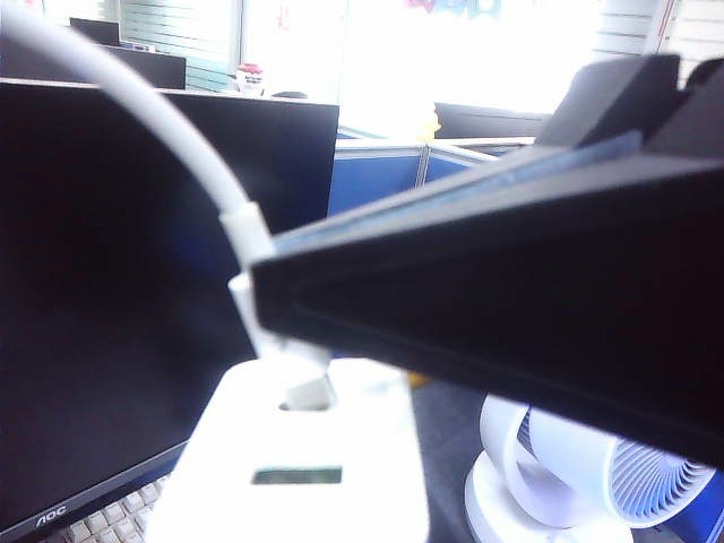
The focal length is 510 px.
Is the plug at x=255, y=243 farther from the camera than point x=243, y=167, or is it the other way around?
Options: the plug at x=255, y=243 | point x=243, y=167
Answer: point x=243, y=167
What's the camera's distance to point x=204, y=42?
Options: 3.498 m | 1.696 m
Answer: 3.498 m
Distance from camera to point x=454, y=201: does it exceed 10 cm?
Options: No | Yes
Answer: No
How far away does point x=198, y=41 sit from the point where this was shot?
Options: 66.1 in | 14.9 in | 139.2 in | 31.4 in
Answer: 139.2 in
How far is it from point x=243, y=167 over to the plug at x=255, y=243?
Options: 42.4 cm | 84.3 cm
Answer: 42.4 cm
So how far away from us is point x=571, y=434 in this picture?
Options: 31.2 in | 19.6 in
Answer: 19.6 in
